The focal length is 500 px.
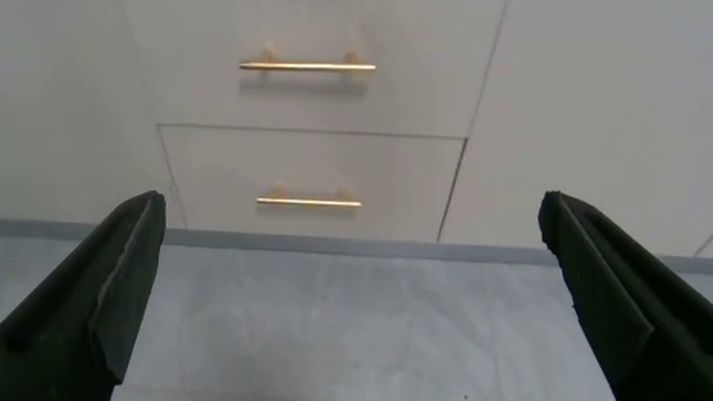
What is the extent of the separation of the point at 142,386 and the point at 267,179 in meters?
0.350

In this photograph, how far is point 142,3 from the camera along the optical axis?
53.6 centimetres

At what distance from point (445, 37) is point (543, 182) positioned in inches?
11.69

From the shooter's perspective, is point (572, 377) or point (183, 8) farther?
point (572, 377)

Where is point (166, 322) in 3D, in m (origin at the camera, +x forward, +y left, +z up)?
(0.747, 0.296, -0.190)

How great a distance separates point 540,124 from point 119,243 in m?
0.657

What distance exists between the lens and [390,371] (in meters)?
0.730

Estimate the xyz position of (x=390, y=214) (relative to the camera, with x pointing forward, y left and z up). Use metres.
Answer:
(0.814, -0.054, -0.022)

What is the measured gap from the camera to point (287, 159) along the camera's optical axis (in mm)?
720

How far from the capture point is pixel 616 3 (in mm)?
557

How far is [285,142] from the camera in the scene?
695 mm

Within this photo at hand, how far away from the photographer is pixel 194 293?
2.578 feet

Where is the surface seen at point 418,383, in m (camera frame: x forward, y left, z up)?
(0.723, -0.089, -0.266)

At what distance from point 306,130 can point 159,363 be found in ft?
1.325

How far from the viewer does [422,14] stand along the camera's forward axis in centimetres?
55.8

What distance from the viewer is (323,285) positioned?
0.815 meters

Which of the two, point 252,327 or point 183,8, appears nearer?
point 183,8

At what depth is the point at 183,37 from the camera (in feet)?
1.866

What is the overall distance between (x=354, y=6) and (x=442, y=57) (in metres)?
0.123

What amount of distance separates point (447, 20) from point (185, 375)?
58.7cm
